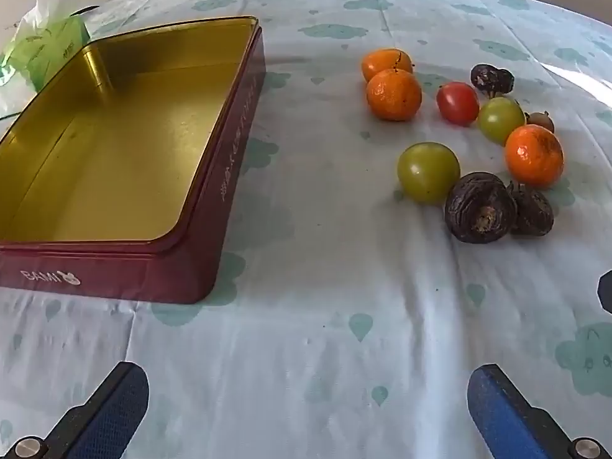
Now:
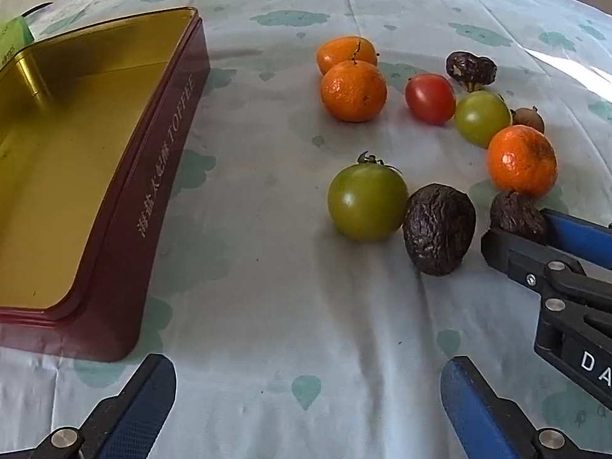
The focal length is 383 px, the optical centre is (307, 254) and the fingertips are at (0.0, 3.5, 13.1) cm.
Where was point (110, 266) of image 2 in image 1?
[201, 217]
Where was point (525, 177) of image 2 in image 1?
[535, 167]
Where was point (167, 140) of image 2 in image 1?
[239, 127]
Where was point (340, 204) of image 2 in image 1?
[409, 172]
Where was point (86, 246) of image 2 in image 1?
[186, 197]
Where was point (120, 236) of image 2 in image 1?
[208, 195]
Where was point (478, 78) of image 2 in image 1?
[498, 87]
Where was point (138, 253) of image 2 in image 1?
[219, 212]
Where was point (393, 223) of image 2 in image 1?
[446, 193]
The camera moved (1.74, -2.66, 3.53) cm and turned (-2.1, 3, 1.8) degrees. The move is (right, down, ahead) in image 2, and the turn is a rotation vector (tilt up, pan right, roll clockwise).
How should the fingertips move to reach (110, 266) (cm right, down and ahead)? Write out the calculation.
In image 1: (201, 217)
Lens distortion: too large to triangulate
Estimated depth ~ 13.0 cm
Right of the camera ~ -7.4 cm
Down from the camera ~ 0.5 cm
Offset = (right, down, depth) - fingertips = (-7.4, 0.5, 13.0) - (0.0, 3.5, 13.1) = (-7.4, -3.0, -0.1) cm
Between the fingers? no
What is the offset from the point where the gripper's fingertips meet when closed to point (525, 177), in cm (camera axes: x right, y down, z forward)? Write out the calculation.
In image 1: (535, 167)
Lens distortion: too large to triangulate
Estimated depth ~ 17.2 cm
Right of the camera ~ 11.3 cm
Down from the camera ~ -3.9 cm
Offset = (right, down, depth) - fingertips = (11.3, -3.9, 17.2) - (0.0, 3.5, 13.1) = (11.3, -7.4, 4.1) cm
Between the fingers? no
